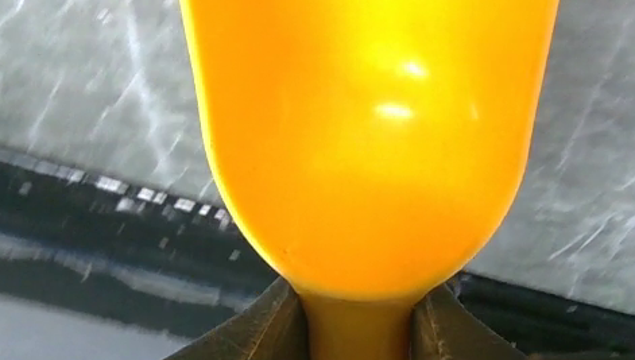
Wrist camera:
Can you tell if the yellow scoop at (366,84) is more than 5 cm away from the camera? Yes or no? -> Yes.
I want to know how far the spot at pixel (374,250) is from the camera. Answer in centimetres. Answer in a sentence. -> The distance from the camera to the spot at pixel (374,250) is 11.5 cm.
camera-to-spot at pixel (189,260) minus camera-to-spot at pixel (177,24)? Answer in centimetres. Answer in a sentence. -> With the spot at pixel (177,24) set to zero depth, the spot at pixel (189,260) sits at 8.4 cm.
